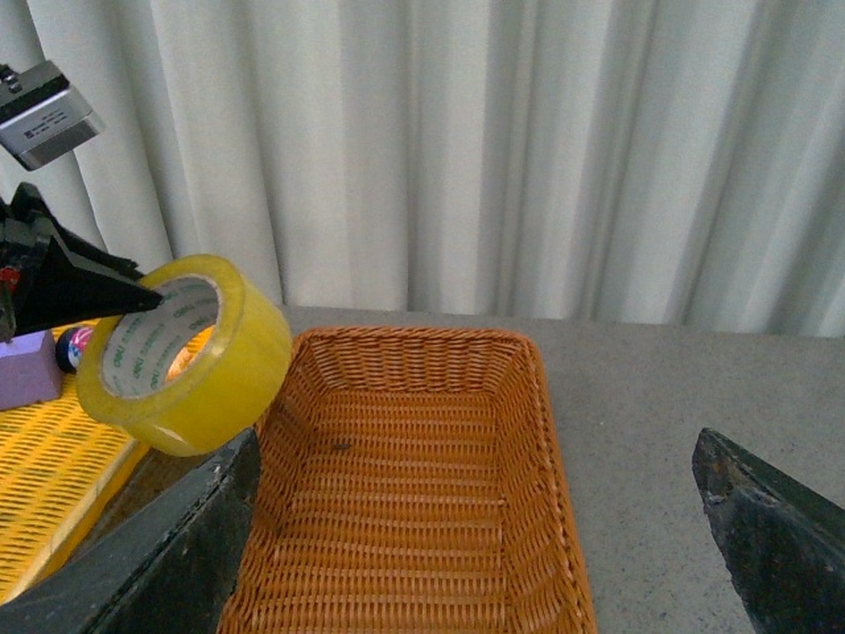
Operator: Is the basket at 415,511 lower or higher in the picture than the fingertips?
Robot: lower
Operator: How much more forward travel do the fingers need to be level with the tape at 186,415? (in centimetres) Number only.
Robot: 12.6
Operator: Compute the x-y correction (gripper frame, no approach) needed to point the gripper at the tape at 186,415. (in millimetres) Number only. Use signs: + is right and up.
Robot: -126, -100
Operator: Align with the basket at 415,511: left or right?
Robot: left
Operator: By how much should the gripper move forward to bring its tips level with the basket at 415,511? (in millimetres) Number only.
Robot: 202
